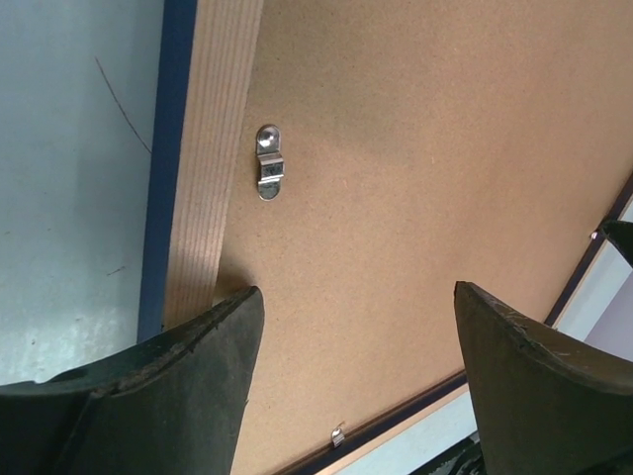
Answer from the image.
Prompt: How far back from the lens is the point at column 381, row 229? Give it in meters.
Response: ~0.185 meters.

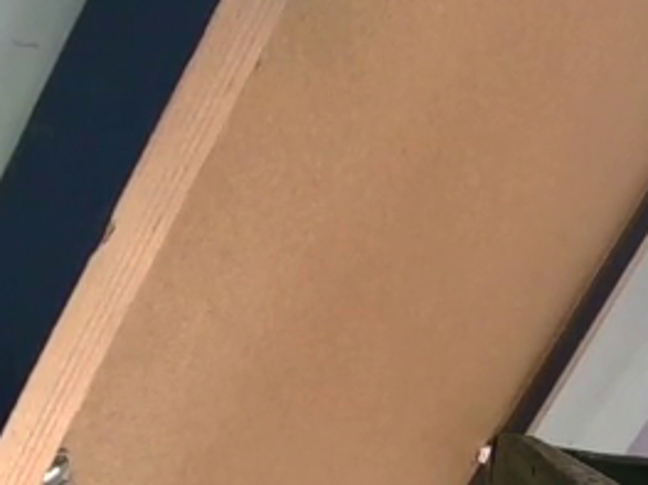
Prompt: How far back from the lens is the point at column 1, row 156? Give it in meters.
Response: ~0.140 meters.

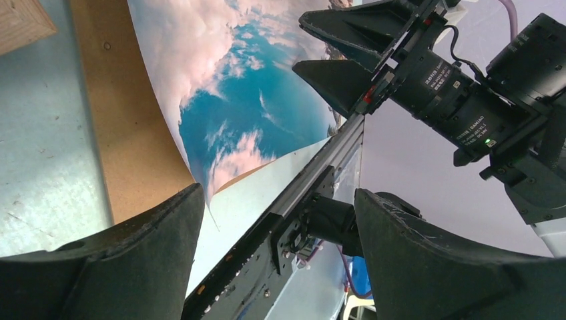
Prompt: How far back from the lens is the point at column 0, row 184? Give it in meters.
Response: ~0.124 meters.

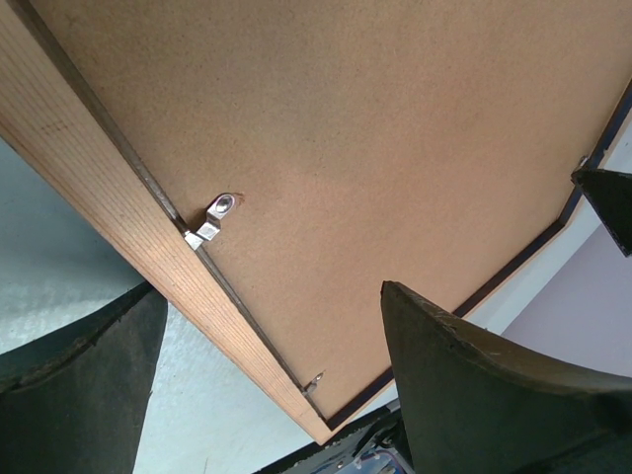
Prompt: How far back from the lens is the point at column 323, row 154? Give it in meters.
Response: ~0.152 meters.

